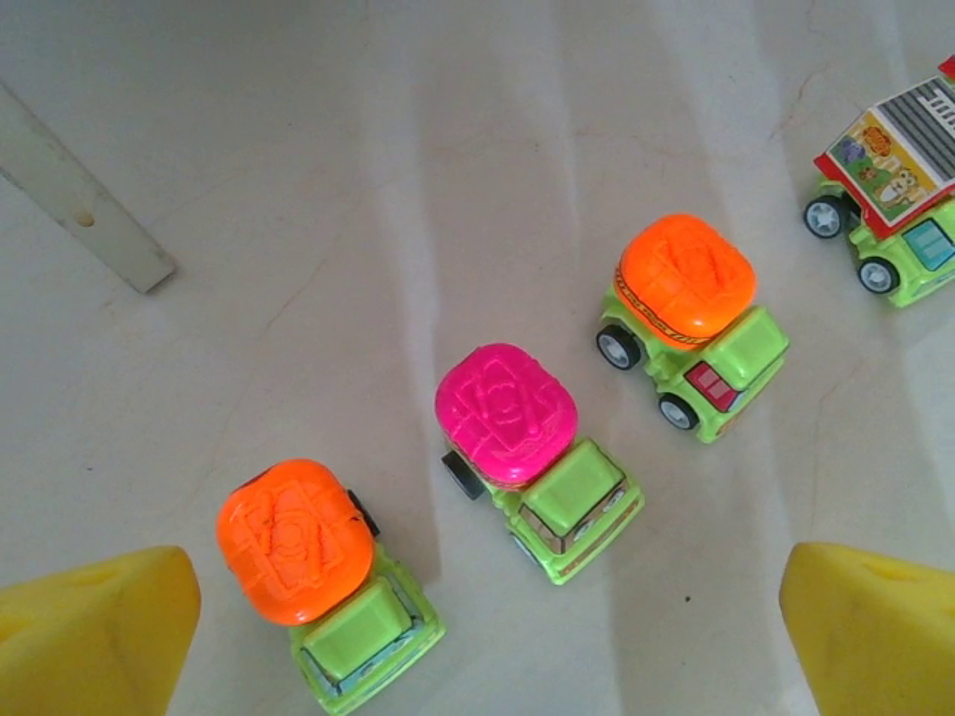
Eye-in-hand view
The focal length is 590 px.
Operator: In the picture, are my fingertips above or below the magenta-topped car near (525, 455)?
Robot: Below
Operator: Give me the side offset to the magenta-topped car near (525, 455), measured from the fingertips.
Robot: 0.008 m right
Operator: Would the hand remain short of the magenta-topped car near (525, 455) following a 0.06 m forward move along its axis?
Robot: Nope
